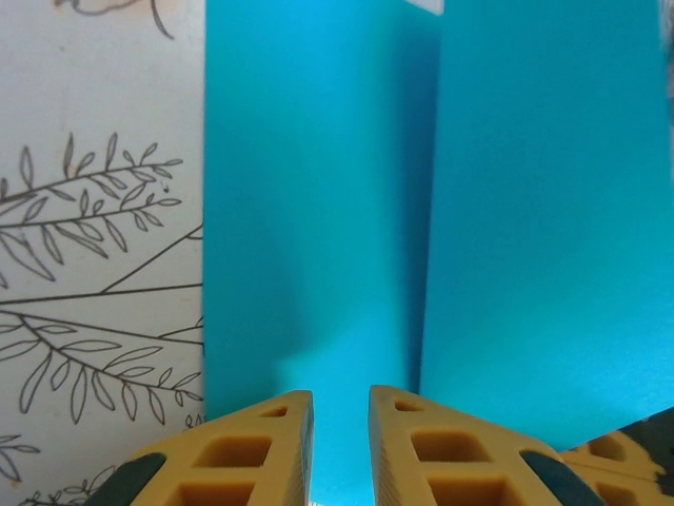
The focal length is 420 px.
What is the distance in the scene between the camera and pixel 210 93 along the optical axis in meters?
0.070

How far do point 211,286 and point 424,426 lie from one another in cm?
4.7

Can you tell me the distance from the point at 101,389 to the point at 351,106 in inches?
2.87

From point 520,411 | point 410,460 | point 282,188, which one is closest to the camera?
point 410,460

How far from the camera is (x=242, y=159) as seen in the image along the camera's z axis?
0.077 meters

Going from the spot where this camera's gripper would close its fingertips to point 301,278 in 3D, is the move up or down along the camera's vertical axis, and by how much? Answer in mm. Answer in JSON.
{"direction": "up", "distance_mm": 29}

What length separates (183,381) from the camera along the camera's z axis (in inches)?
3.24

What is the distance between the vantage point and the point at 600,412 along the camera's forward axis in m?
0.097

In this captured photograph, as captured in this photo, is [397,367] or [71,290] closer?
[71,290]

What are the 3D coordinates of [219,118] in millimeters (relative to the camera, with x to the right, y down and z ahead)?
(-20, -23, 72)

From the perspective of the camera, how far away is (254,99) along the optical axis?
0.075m

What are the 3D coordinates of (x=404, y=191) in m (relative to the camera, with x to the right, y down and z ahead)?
(0.018, -0.016, 0.105)

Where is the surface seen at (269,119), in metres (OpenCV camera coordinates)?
(-0.012, -0.025, 0.078)

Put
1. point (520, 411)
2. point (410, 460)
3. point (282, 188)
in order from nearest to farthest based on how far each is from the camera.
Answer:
1. point (410, 460)
2. point (282, 188)
3. point (520, 411)

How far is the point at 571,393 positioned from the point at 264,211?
8.3 centimetres

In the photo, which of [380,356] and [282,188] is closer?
[282,188]

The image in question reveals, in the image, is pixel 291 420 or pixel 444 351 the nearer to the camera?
pixel 291 420

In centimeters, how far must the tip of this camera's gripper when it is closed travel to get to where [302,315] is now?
2.2

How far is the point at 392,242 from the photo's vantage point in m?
0.106

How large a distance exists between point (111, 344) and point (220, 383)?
25mm

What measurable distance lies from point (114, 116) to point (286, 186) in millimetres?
34

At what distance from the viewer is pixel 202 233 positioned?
76 mm

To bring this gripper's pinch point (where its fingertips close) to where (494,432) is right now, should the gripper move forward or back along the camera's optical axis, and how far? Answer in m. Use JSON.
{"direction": "back", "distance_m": 0.025}

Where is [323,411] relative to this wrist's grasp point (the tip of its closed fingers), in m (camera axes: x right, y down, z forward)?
(-0.004, 0.006, 0.014)

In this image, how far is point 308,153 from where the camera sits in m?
0.086

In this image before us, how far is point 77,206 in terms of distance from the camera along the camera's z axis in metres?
0.061

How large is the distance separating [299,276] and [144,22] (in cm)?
5.4
